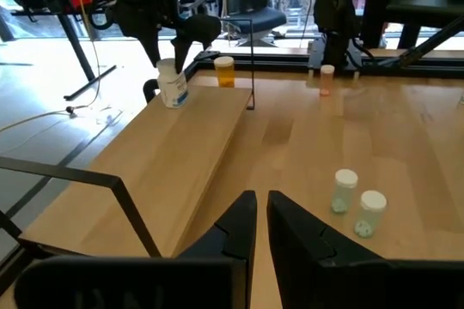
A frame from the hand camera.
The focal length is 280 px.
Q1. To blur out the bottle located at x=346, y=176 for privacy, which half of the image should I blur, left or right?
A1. right

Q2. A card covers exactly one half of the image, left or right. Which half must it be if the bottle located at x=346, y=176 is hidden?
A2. right

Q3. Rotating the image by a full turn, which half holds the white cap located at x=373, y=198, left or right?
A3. right

